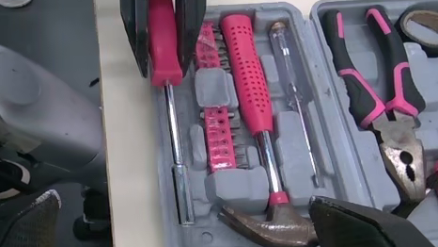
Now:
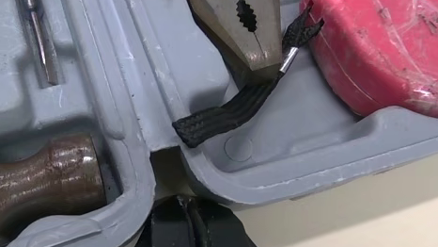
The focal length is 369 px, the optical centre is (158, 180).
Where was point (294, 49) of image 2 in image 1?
[429, 189]
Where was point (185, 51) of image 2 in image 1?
[382, 185]
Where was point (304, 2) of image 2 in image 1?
[436, 167]
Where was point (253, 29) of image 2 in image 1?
[413, 180]
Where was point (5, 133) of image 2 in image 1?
[305, 205]
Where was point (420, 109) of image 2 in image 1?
out of view
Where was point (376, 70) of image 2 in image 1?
out of view
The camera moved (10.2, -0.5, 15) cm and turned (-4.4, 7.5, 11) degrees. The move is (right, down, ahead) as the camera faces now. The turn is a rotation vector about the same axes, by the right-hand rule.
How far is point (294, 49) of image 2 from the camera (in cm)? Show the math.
In image 1: (429, 189)
Lens distortion: too large to triangulate
Depth by eye ≈ 10.6 cm
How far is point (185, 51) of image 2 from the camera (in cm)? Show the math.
In image 1: (382, 185)
Lens distortion: small
Without the rotation = (382, 185) rotated by (4.4, -7.5, -11) degrees = (316, 121)
Shift in x = 316 − 185 = 131 px
Pixels from centre = 316 − 158 = 158 px
Depth = (focal length × move right − pixels from centre × move ahead) / shift = (369 × 10.2 − 158 × 15) / 131 = (3763.8 − 2370) / 131 = 1393.8 / 131 = 10.6 cm
